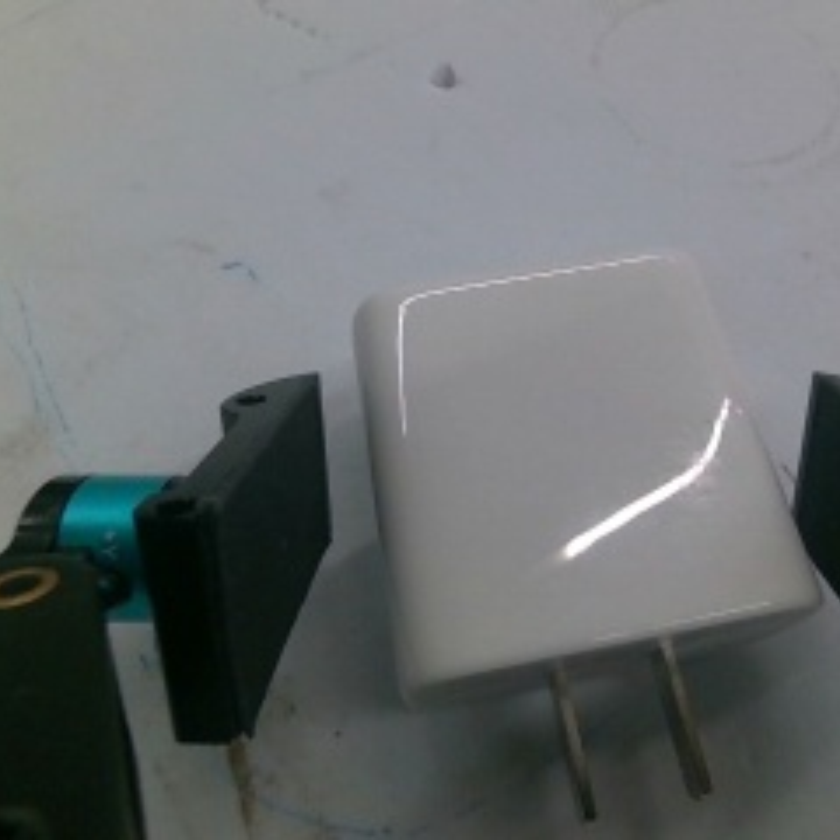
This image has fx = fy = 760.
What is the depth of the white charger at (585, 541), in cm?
8.3
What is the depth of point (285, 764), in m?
0.097
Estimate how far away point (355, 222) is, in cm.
13.6
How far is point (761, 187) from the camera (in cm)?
14.1
